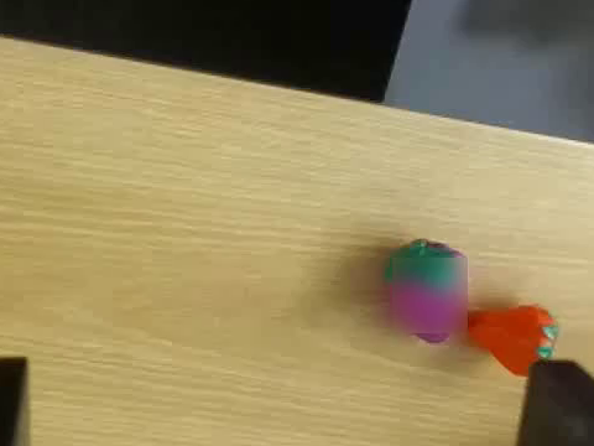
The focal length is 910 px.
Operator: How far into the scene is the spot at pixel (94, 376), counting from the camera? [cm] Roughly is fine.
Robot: about 55 centimetres
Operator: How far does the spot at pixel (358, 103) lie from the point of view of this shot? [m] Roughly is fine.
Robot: about 0.56 metres
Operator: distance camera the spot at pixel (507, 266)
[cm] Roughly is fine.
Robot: about 63 centimetres
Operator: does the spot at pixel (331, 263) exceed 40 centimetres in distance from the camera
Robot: yes
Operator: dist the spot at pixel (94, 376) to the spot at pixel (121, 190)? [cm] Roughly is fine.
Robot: about 12 centimetres
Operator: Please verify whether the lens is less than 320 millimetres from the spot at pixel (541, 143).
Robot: no
